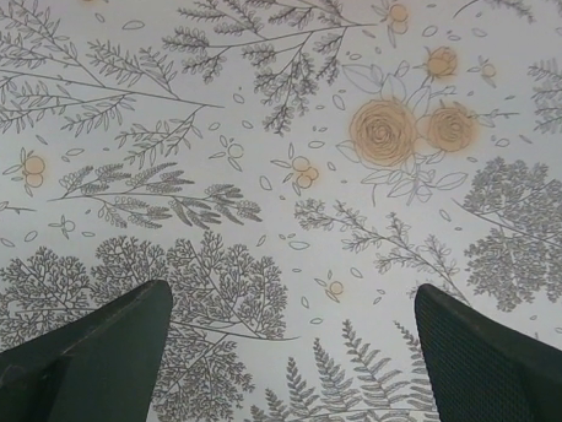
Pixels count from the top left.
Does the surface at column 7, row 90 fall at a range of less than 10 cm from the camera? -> No
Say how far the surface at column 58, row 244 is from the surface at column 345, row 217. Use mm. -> Estimated: 155 mm.
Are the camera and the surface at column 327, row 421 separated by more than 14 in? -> No
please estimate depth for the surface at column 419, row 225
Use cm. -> Depth: 27.5 cm.
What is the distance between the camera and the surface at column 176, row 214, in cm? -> Around 26.2 cm.
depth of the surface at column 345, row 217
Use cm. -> Depth: 27.1 cm.
